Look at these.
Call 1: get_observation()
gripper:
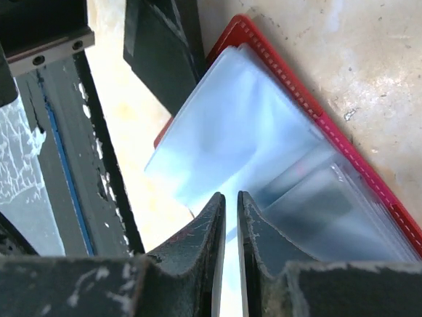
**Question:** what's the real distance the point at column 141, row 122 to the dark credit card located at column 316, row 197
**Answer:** 5.3 in

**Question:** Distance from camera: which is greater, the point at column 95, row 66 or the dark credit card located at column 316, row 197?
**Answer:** The point at column 95, row 66

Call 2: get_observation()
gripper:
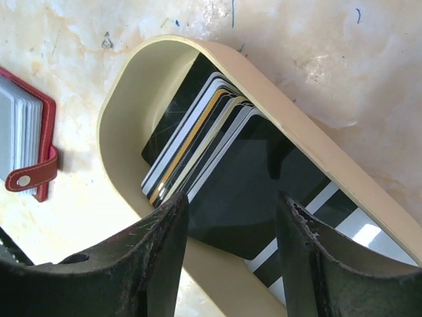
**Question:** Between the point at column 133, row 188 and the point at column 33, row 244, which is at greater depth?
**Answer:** The point at column 33, row 244

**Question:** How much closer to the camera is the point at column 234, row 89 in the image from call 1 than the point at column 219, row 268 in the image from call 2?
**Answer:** 2.0 in

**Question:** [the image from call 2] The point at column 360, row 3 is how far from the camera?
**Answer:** 5.4 in

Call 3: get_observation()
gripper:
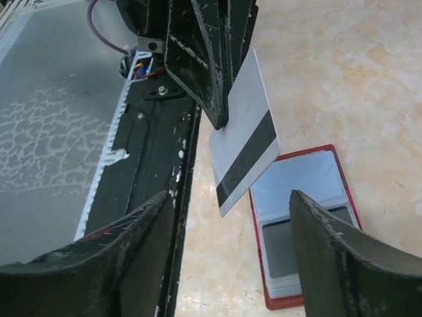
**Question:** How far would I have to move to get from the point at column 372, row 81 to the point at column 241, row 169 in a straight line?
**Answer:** 12.0 in

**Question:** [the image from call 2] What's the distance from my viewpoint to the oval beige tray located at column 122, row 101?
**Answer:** 7.2 in

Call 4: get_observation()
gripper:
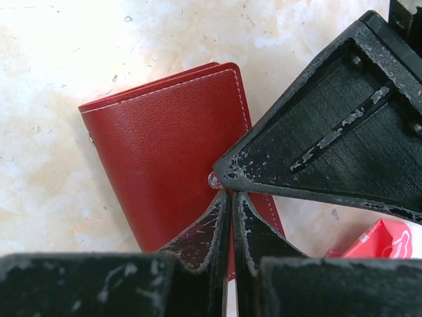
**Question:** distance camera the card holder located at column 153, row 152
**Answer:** 5.8 in

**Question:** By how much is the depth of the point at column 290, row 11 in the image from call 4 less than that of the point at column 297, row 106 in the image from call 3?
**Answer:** 8.4 in

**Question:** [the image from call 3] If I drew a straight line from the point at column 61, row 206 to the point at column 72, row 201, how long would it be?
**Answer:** 0.6 in

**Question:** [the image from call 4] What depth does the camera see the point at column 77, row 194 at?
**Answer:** 6.3 in

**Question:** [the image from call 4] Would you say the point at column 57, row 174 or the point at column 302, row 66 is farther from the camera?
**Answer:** The point at column 302, row 66

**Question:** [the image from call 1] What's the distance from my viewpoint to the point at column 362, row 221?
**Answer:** 4.4 in

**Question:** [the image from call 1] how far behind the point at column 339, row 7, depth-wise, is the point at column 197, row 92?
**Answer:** 1.1 in

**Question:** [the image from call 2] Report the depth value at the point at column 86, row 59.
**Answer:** 9.4 in

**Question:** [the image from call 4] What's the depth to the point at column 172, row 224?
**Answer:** 6.2 in

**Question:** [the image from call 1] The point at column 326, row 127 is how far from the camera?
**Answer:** 4.9 in

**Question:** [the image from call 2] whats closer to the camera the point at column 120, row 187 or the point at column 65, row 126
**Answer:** The point at column 120, row 187

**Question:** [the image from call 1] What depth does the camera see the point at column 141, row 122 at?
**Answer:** 8.5 in

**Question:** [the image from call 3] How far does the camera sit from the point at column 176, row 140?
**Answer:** 16.9 in

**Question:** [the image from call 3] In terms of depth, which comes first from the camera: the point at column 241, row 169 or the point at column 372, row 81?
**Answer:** The point at column 241, row 169

